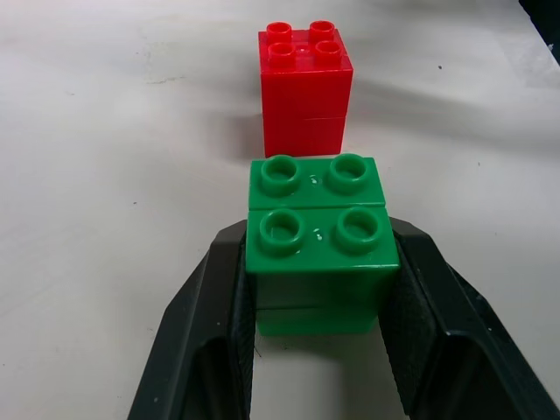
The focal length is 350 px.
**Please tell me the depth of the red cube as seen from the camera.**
11 cm

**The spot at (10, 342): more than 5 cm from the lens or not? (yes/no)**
yes

